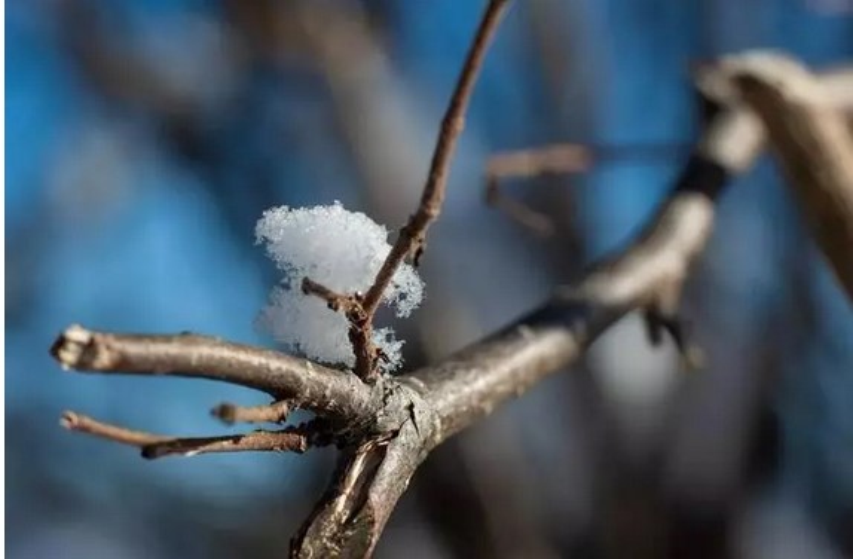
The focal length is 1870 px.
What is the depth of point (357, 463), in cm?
39.5
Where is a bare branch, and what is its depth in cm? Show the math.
Location: (217, 367)
Opposite edges: (57, 341), (369, 394)
Apparent span = √((369 - 57)² + (394 - 341)²) = 316 px
Actual span ≈ 5.9 cm
Depth = focal length × actual span / apparent span = 1870 × 5.9 / 316 = 34.9 cm
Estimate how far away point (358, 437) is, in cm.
39.7
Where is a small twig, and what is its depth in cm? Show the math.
Location: (187, 442)
Opposite edges: (60, 421), (306, 448)
Apparent span = √((306 - 60)² + (448 - 421)²) = 247 px
Actual span ≈ 4.6 cm
Depth = focal length × actual span / apparent span = 1870 × 4.6 / 247 = 34.8 cm
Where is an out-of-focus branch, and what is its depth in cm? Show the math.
Location: (251, 414)
Opposite edges: (211, 414), (289, 412)
Apparent span = √((289 - 211)² + (414 - 412)²) = 78 px
Actual span ≈ 1.4 cm
Depth = focal length × actual span / apparent span = 1870 × 1.4 / 78 = 33.6 cm
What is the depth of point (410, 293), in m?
0.400
